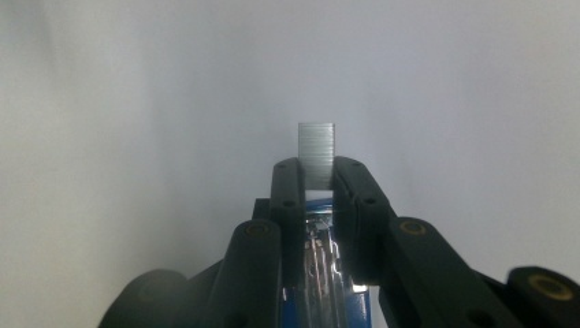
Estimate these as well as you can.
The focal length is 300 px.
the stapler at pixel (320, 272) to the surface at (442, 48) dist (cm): 14.7
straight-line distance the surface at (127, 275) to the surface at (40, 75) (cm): 13.1
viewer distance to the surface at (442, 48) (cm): 17.6
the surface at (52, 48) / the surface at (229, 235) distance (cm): 15.6
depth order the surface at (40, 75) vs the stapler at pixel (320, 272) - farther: surface at (40, 75)
